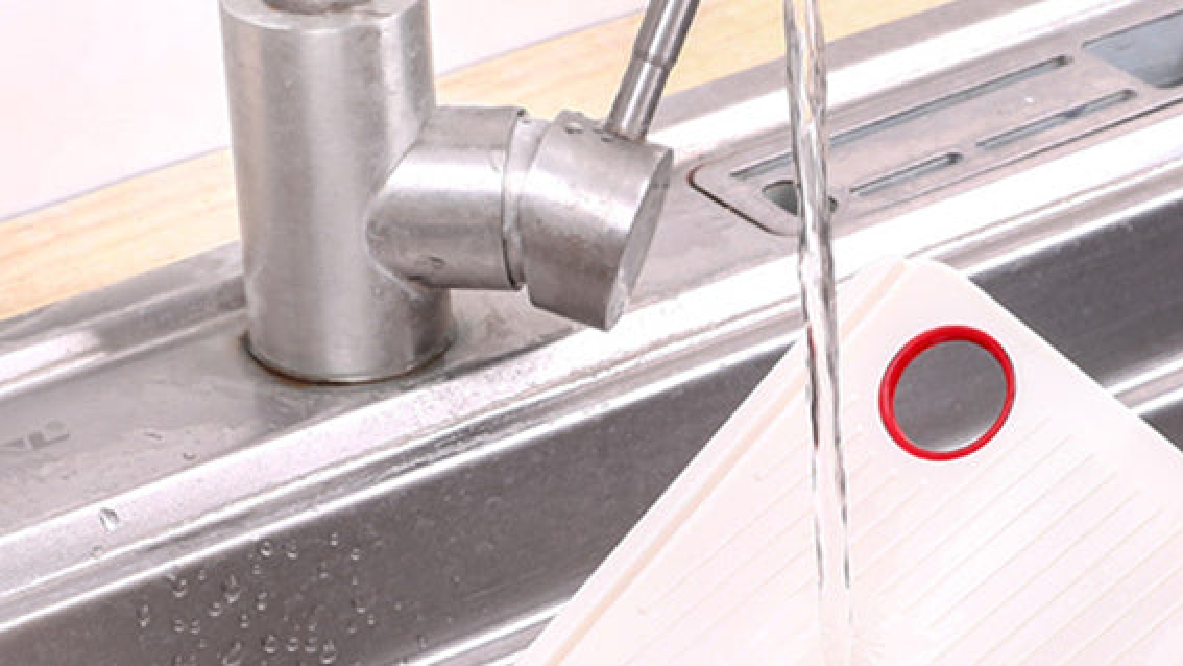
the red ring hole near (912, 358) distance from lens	79.6 cm
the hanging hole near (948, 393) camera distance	90.9 cm
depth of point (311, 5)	79.7 cm
